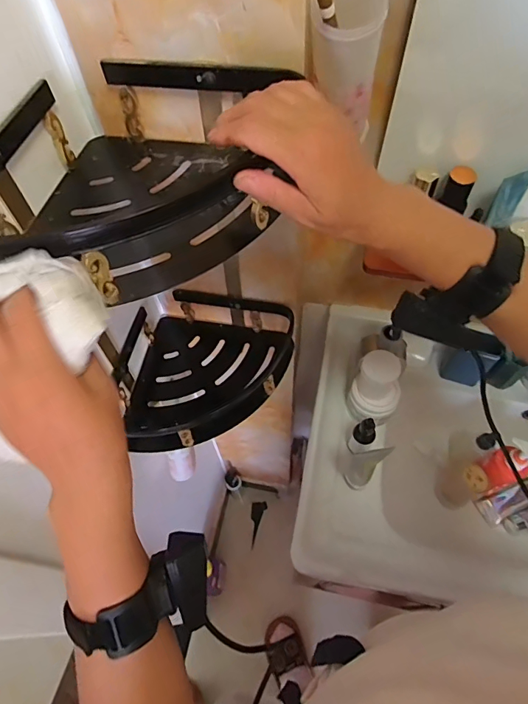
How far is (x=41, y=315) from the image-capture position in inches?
10.86

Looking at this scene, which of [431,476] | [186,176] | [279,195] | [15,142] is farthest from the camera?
[431,476]

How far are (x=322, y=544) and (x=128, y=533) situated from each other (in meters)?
0.435

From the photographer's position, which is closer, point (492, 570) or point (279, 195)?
point (279, 195)

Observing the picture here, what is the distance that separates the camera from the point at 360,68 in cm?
38.7

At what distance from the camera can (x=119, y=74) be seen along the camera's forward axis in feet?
1.227

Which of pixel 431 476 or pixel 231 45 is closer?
pixel 231 45

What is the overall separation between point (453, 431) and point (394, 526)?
0.224 meters

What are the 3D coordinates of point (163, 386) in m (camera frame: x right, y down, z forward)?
(-0.146, 0.050, 0.631)

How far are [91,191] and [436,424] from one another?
0.733m

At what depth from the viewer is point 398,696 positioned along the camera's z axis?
0.269 meters

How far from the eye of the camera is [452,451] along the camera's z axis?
854mm

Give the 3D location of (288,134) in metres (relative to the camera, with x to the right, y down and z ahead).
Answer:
(0.016, -0.140, 0.280)

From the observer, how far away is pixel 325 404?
78.1 centimetres

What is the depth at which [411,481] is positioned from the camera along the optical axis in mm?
860

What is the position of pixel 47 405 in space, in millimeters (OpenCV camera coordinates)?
(-135, 33, 271)

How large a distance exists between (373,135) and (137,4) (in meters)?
0.310

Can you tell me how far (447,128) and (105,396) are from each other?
1.601 ft

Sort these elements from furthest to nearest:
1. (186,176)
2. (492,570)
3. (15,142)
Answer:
(492,570), (186,176), (15,142)

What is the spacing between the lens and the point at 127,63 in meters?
0.366

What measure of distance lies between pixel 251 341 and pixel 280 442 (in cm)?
51.1

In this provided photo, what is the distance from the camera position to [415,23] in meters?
0.429

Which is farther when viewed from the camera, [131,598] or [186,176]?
[186,176]
